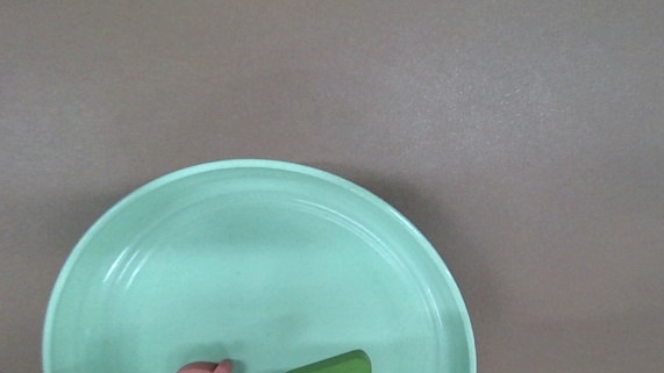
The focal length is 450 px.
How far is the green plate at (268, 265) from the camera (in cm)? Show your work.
True size: about 18.5 cm
Edge pixels: (44, 332), (455, 285)
Size in pixels = sqrt((455 - 44)^2 + (332 - 285)^2) = 414 px
Depth = focal length * true size / size in pixels = 450 * 18.5 / 414 = 20.1 cm
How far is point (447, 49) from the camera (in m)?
0.20
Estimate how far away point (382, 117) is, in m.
0.21
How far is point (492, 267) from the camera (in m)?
0.22
